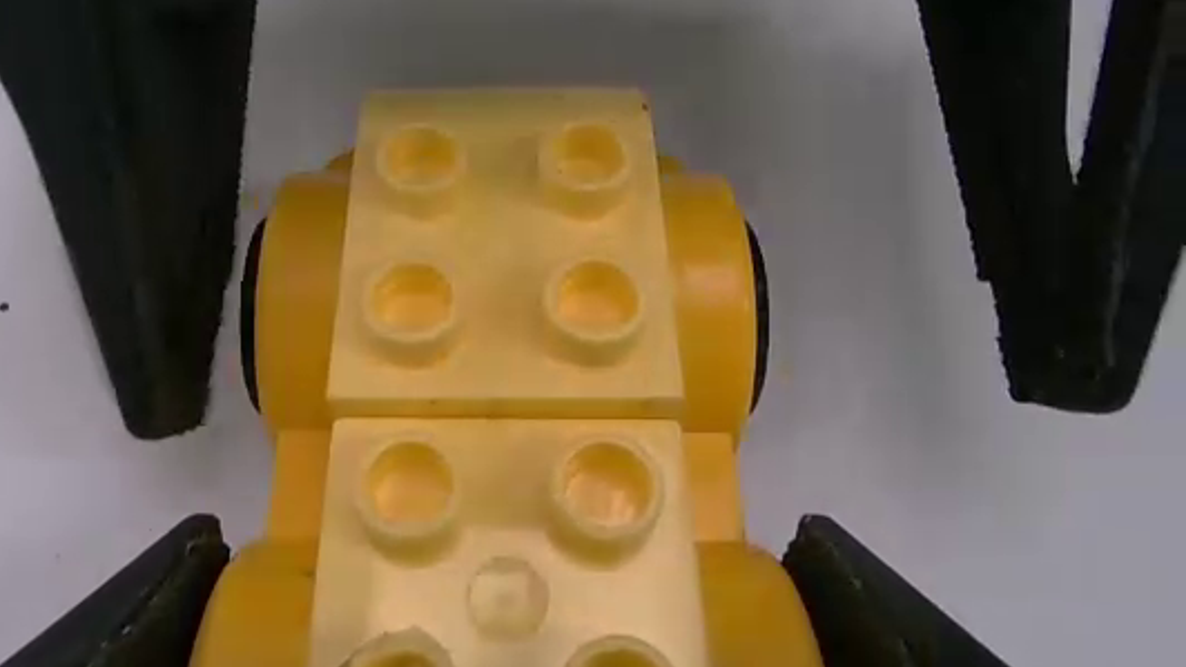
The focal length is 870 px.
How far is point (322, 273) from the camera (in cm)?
8.9
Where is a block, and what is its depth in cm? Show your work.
Location: (509, 630)
Endpoints: (315, 598), (698, 598)
Size in pixels = 698 - 315 = 383 px
Real size: about 3.0 cm
Depth = focal length * real size / size in pixels = 870 * 3.0 / 383 = 6.8 cm
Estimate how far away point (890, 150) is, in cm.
14.5
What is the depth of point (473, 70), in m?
0.15
